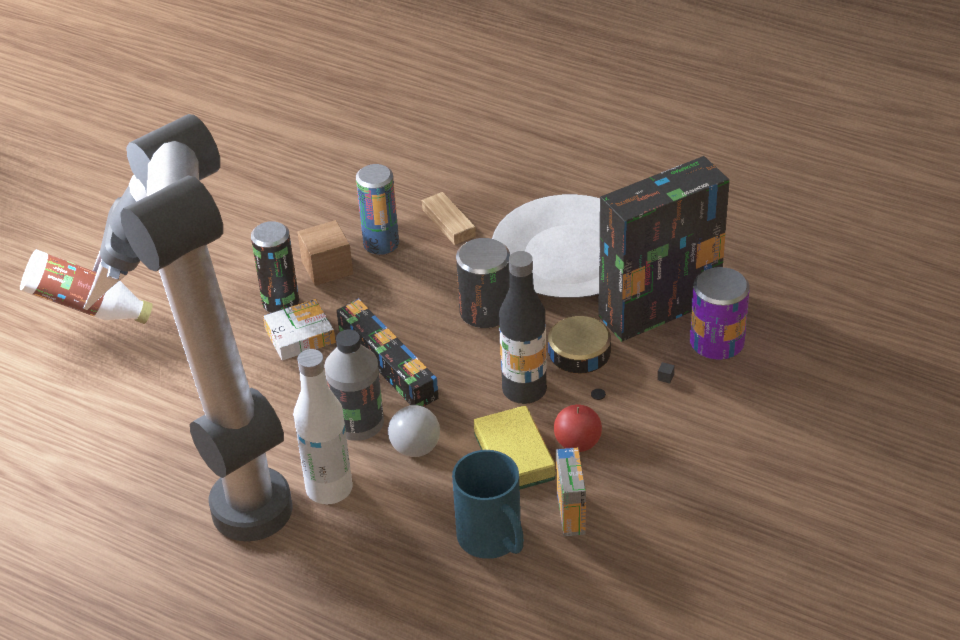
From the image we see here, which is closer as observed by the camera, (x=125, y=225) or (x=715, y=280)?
(x=125, y=225)

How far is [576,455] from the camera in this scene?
2.147 m

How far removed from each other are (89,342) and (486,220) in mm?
606

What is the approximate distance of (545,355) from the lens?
2.296m

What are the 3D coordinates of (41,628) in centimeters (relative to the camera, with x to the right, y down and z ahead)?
(-52.4, 36.9, 208.9)

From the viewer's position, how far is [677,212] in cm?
229.8

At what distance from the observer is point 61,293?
89.83 inches

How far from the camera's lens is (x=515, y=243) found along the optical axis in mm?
2550

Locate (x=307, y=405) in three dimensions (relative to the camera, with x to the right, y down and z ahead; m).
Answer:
(-0.208, 0.103, 2.108)

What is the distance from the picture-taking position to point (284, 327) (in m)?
2.415

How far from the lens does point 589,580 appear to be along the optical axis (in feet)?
6.922

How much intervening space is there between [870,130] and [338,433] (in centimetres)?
107.0

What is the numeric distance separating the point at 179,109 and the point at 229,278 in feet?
1.420

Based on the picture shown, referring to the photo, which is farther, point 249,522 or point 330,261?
point 330,261

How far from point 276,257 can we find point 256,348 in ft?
0.433

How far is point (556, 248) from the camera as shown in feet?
8.357

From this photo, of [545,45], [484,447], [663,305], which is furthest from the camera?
[545,45]
